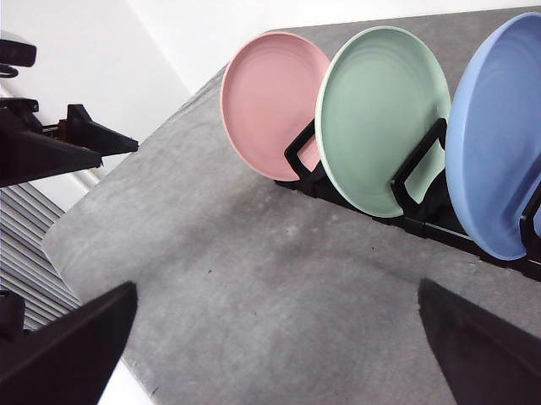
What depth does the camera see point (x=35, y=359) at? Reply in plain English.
The depth of point (x=35, y=359) is 79 millimetres.

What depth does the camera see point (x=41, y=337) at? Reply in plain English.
The depth of point (x=41, y=337) is 87 millimetres.

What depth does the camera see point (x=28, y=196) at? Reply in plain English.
The depth of point (x=28, y=196) is 1398 millimetres.

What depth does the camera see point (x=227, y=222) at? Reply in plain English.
The depth of point (x=227, y=222) is 583 millimetres.

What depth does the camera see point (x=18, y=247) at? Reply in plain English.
The depth of point (x=18, y=247) is 1413 millimetres.

